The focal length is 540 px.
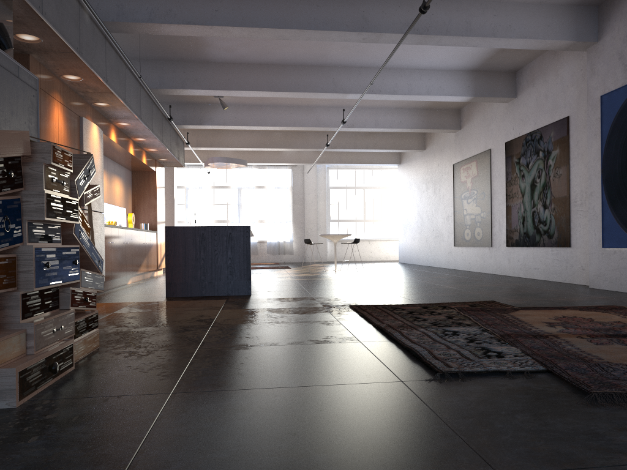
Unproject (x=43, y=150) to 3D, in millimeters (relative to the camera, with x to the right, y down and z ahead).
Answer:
(-1534, -503, 2839)

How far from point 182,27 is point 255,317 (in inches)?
161

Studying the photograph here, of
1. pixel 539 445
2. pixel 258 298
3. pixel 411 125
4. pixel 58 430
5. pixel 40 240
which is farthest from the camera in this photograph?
pixel 411 125

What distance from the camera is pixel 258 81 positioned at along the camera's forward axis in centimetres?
979

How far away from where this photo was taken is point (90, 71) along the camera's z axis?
20.5 ft

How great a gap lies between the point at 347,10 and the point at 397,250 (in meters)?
15.5

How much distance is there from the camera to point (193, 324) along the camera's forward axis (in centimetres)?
472

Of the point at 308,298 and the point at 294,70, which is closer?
the point at 308,298

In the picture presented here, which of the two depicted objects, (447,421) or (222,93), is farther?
(222,93)

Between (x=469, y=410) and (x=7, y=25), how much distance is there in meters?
4.51

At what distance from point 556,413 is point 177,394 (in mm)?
1647

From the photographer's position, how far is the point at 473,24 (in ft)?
24.1

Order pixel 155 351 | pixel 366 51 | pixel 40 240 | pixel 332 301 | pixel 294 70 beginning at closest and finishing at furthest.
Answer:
pixel 40 240
pixel 155 351
pixel 332 301
pixel 366 51
pixel 294 70

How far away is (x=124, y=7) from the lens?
22.0ft

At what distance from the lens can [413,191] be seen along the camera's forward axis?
1752 cm

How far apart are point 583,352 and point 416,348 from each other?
98cm

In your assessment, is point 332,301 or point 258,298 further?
point 258,298

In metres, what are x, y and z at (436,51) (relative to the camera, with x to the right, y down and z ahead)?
(1.71, -3.35, 9.31)

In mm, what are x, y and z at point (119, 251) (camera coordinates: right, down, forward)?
(-3688, 74, 9220)

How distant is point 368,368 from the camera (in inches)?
117

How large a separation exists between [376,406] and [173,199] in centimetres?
1670

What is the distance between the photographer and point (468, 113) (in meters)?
12.9

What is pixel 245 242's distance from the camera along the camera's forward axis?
747cm
